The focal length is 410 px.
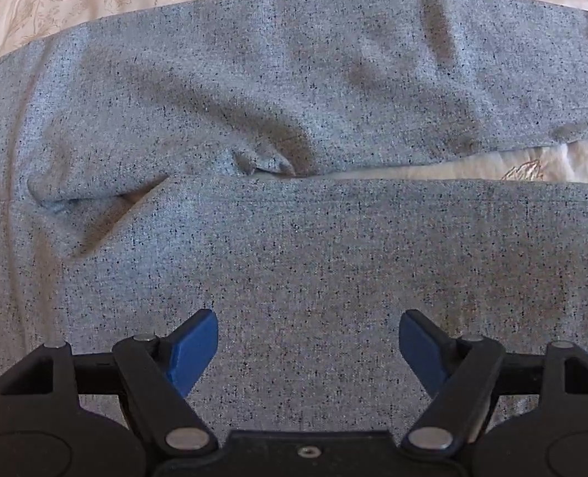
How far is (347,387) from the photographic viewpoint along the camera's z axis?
0.846ft

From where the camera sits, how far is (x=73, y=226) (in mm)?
310

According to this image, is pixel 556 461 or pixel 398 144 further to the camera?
pixel 398 144

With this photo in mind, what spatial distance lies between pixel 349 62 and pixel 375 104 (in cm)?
4.4

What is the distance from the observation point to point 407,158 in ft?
0.922

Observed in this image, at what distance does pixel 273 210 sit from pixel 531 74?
0.245m

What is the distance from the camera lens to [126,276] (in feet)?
0.924

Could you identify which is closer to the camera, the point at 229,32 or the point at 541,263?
the point at 541,263

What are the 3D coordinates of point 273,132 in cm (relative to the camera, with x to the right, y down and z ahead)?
(-1.6, -7.8, 29.6)

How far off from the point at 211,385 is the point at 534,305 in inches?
9.19

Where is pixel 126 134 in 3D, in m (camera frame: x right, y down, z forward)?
(-0.144, -0.087, 0.324)

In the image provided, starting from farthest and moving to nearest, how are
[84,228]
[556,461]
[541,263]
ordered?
[84,228]
[541,263]
[556,461]

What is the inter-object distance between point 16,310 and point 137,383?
1.003ft

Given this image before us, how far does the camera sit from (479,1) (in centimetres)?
30.9

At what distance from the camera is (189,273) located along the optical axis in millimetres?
291

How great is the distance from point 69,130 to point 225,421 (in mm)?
284

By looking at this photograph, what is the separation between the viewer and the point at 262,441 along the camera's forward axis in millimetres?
62

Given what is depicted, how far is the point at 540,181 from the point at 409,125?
0.108m

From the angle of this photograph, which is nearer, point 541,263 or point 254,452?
point 254,452

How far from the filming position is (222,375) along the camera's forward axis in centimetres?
27.3

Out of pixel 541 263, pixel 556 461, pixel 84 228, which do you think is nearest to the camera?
pixel 556 461

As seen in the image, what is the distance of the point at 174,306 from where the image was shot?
11.32 inches

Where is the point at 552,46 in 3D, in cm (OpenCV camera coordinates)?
(23.2, -17.2, 28.7)
